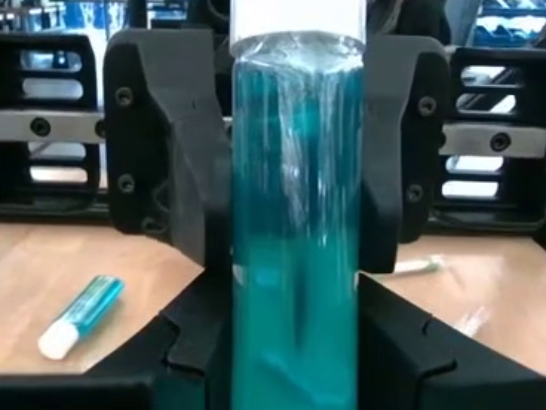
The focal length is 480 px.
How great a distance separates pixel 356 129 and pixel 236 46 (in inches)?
1.00

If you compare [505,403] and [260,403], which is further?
[260,403]

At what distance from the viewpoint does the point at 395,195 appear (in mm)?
79

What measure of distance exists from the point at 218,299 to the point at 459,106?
0.108m

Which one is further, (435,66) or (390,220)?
(435,66)

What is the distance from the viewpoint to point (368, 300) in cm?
8.4

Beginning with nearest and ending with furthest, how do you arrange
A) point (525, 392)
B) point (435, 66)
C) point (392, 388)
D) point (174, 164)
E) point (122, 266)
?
1. point (525, 392)
2. point (392, 388)
3. point (174, 164)
4. point (435, 66)
5. point (122, 266)

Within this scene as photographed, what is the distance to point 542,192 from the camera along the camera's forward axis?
15.8 centimetres

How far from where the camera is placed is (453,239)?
1.853 ft

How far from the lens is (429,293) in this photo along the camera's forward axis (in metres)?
0.463

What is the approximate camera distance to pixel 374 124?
0.335 ft

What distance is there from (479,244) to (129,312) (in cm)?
38.6

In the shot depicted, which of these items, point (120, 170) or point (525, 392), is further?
point (120, 170)

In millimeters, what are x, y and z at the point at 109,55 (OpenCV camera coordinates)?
(-44, -40, 123)

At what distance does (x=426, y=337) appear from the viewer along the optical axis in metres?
0.071

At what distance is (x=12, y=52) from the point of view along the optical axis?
0.140 m

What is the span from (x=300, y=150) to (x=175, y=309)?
3.2 centimetres

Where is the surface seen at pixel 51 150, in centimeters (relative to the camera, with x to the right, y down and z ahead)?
(-7.5, -1.8, 15.6)

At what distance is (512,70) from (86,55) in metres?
0.134

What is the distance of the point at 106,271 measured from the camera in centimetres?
46.5

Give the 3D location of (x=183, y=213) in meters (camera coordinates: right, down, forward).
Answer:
(-0.017, 0.002, 0.090)

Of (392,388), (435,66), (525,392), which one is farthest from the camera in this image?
(435,66)
